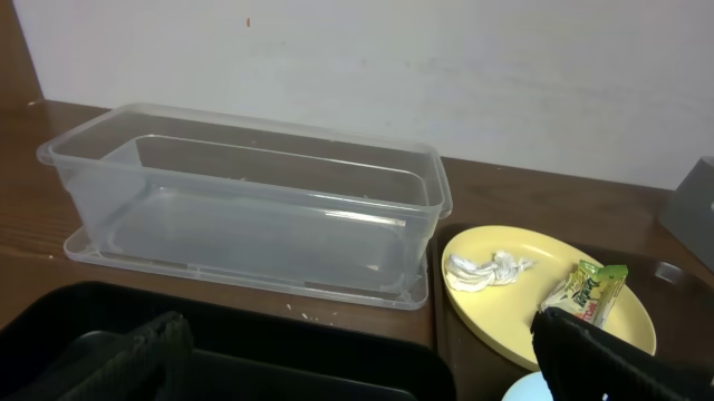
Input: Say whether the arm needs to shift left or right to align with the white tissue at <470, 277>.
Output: right
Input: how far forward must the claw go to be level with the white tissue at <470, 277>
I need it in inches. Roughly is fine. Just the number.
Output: 8
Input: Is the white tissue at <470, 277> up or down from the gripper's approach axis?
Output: down
